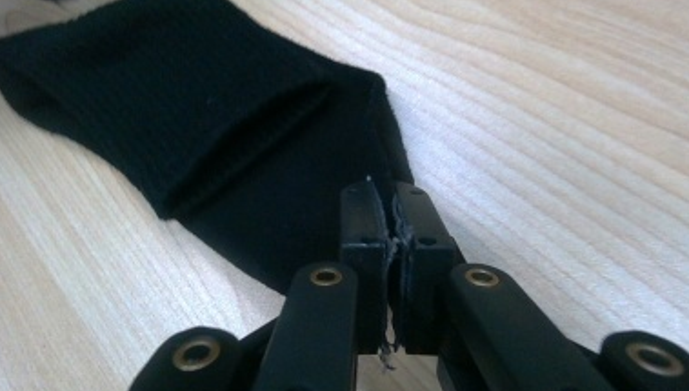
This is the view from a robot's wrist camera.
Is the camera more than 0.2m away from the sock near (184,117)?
no
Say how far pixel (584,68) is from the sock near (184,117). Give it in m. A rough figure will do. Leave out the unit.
0.14
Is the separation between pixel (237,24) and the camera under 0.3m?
yes
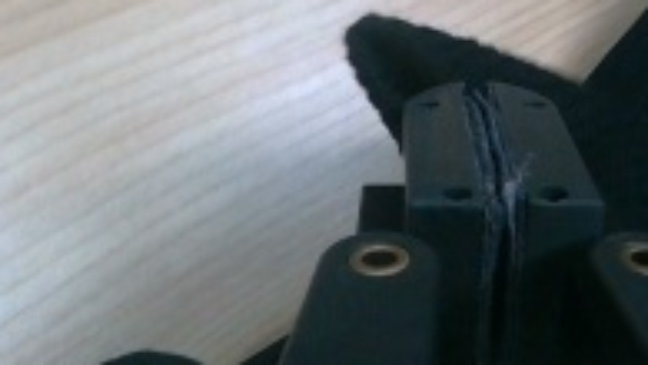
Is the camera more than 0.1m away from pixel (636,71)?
yes
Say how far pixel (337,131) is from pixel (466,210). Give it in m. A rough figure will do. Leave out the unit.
0.09
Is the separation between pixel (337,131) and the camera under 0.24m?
yes
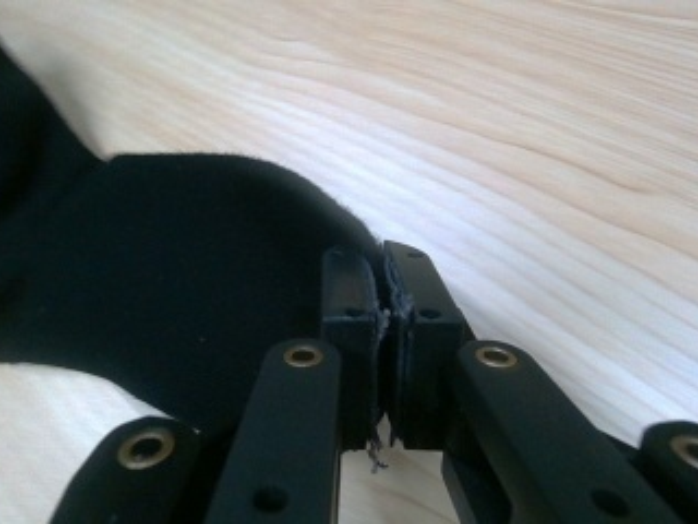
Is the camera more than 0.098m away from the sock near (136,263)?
yes
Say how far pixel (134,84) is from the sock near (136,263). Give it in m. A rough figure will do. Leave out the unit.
0.10
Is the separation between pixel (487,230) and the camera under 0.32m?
yes
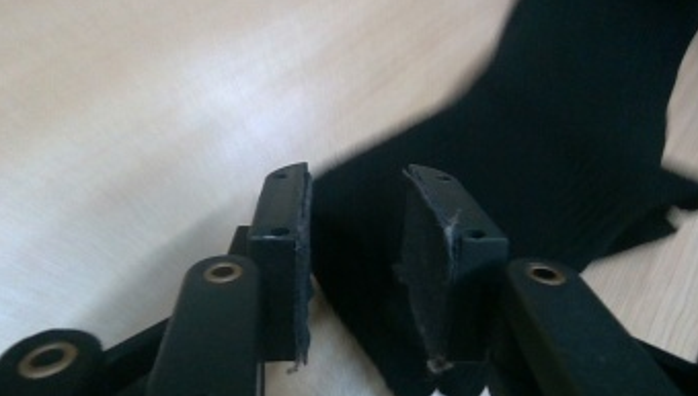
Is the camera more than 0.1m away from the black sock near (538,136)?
yes
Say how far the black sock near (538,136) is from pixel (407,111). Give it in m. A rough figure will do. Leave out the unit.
0.06
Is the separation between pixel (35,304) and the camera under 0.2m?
yes
